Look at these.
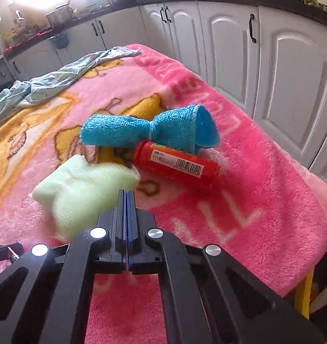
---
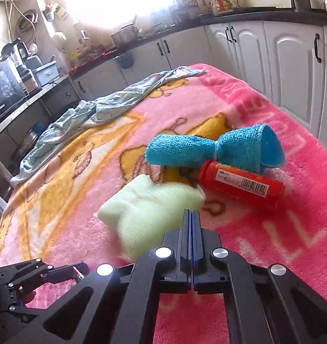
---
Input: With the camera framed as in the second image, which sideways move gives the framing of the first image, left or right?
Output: Right.
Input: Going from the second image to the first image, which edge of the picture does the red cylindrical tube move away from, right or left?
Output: Right.
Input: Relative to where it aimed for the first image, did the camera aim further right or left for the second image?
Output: Left.
